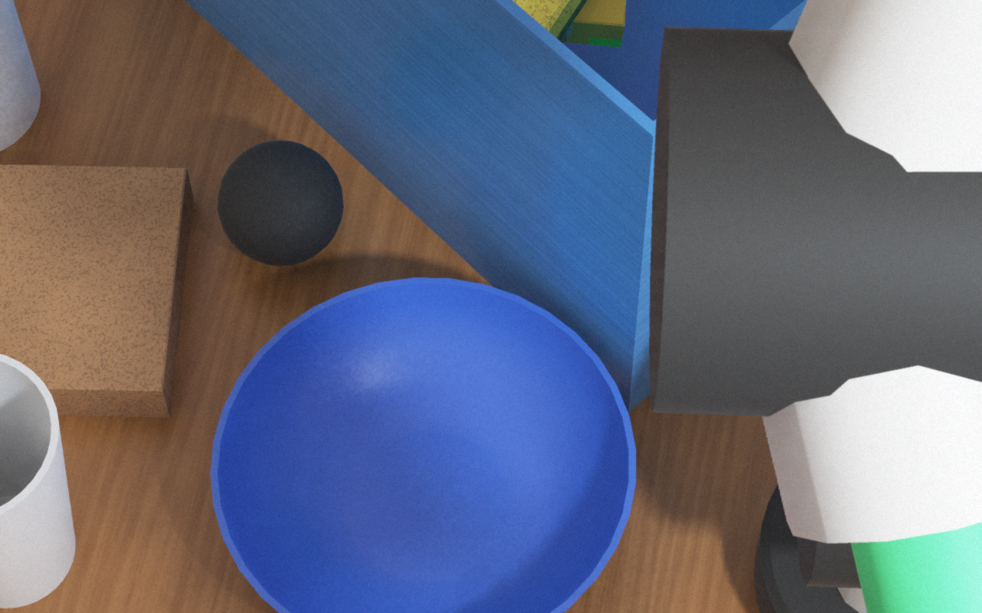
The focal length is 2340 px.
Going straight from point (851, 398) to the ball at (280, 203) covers 0.515 metres.
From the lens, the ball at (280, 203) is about 1.029 metres away.
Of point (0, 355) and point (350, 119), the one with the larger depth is point (350, 119).
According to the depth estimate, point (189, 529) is 1.010 metres from the camera.
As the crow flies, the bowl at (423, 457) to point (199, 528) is 0.101 metres.
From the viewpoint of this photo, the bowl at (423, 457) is 1.021 metres away.
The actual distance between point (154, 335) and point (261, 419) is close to 0.064 metres.
